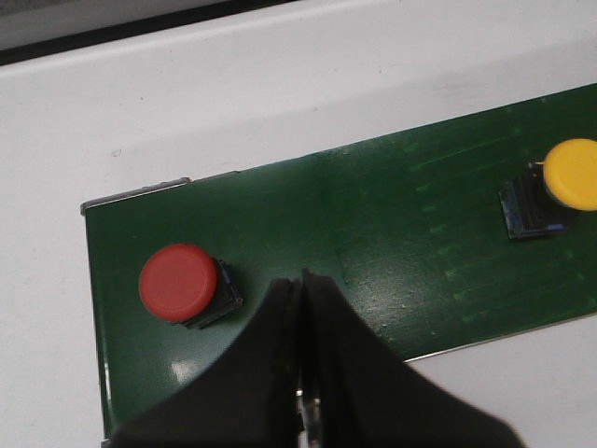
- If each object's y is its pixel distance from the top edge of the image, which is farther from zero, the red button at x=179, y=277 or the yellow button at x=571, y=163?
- The red button
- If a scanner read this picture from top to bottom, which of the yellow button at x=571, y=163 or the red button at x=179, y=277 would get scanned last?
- The red button
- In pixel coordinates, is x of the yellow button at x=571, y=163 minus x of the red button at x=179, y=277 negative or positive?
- Positive
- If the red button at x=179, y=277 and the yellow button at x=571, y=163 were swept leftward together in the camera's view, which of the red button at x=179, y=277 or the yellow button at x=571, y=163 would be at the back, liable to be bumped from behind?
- The yellow button
